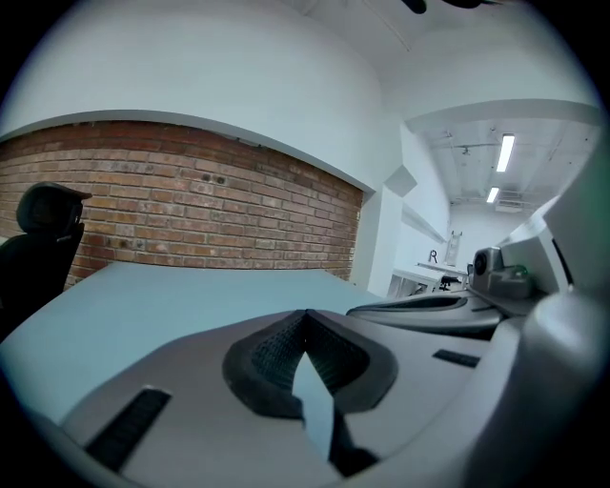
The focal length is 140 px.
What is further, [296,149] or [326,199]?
[326,199]

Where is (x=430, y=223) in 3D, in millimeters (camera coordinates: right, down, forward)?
(2147, -303, 1987)

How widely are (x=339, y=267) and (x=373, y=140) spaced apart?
3.490 ft

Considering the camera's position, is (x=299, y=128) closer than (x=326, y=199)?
Yes

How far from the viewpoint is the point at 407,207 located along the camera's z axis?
4.670 ft

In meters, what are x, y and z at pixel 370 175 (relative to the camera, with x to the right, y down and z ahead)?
(0.493, -0.494, 0.973)

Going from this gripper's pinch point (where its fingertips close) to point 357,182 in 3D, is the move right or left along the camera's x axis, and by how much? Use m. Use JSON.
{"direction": "right", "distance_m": 0.367}

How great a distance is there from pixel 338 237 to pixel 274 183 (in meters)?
0.60

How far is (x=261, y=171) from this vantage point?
2.278 feet

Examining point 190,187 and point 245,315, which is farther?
point 190,187

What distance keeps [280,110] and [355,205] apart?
0.85 meters

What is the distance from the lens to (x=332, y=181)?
95.0 centimetres

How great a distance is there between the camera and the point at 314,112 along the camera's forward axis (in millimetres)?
656

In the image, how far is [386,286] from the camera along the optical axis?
120.0 cm

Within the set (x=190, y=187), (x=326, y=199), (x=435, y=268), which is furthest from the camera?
(x=435, y=268)

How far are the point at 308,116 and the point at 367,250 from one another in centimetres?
98.9

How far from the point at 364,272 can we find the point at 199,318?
3.523 ft

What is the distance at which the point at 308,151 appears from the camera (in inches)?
26.79

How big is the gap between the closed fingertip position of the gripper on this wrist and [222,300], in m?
0.41

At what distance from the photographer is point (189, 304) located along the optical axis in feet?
1.06

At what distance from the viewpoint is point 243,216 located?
682mm

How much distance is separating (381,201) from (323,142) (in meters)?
0.61

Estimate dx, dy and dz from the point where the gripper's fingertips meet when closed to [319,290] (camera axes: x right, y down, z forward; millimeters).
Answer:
(58, 165, 506)

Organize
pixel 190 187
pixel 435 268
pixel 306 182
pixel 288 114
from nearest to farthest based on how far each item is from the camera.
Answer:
1. pixel 190 187
2. pixel 288 114
3. pixel 306 182
4. pixel 435 268

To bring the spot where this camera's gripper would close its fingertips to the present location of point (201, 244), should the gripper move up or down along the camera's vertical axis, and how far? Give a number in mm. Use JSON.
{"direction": "up", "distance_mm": 38}

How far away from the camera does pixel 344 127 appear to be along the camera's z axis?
2.570 feet

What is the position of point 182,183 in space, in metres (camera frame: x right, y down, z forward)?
(-0.553, -0.262, 0.506)
